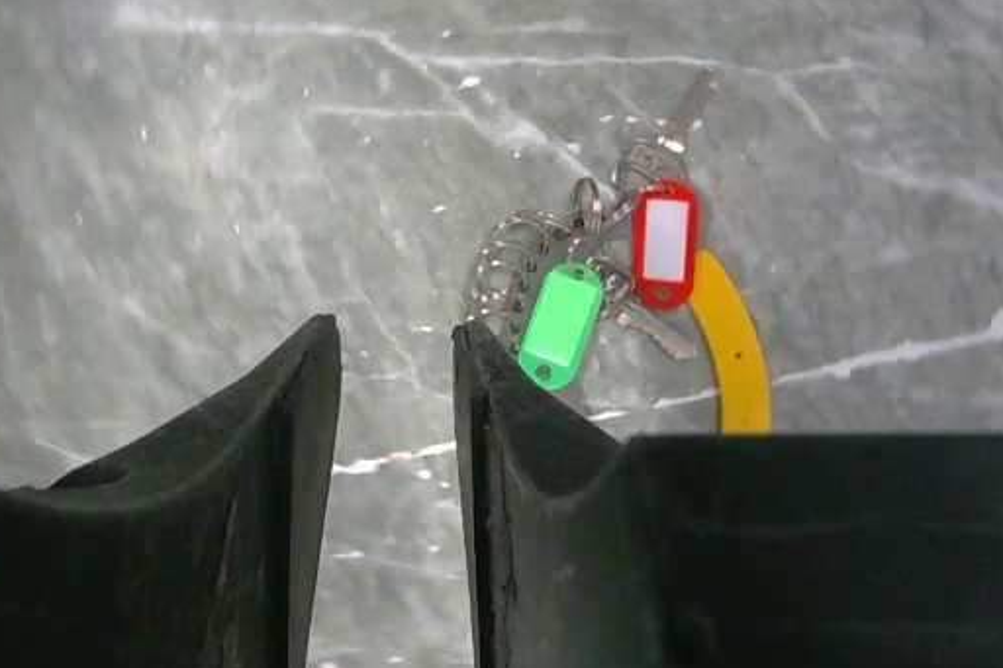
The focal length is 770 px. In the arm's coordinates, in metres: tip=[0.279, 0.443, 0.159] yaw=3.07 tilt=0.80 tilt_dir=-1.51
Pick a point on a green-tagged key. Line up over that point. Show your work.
Green-tagged key: pixel (557, 334)
Where the gripper would land: (470, 244)
Error right in the image ~ 0.033 m
Error up in the image ~ -0.033 m
Image right, in the arm's axes = (cos(yaw), sin(yaw)) = (cos(3.07), sin(3.07)) = (-0.997, 0.072)
Image up, in the arm's axes = (-sin(yaw), cos(yaw)) = (-0.072, -0.997)
Move = error right * image right + error up * image up = 0.033 * (-0.997, 0.072) + (-0.033) * (-0.072, -0.997) = (-0.031, 0.035) m
Target = tip + move = (0.279, 0.443) + (-0.031, 0.035) = (0.248, 0.478) m
Length of the move = sqrt((-0.031)**2 + 0.035**2) = 0.047 m
Lined up already (within 0.02 m)? 0.047 >= 0.02, so no
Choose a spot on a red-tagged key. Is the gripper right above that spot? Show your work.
Red-tagged key: pixel (667, 222)
Where the gripper would land: (470, 244)
Error right in the image ~ 0.071 m
Error up in the image ~ 0.010 m
Image right, in the arm's axes = (cos(yaw), sin(yaw)) = (cos(3.07), sin(3.07)) = (-0.997, 0.072)
Image up, in the arm's axes = (-sin(yaw), cos(yaw)) = (-0.072, -0.997)
Move = error right * image right + error up * image up = 0.071 * (-0.997, 0.072) + 0.010 * (-0.072, -0.997) = (-0.072, -0.005) m
Target = tip + move = (0.279, 0.443) + (-0.072, -0.005) = (0.207, 0.438) m
Length of the move = sqrt((-0.072)**2 + (-0.005)**2) = 0.072 m
Lined up (within 0.02 m)? 0.072 >= 0.02, so no
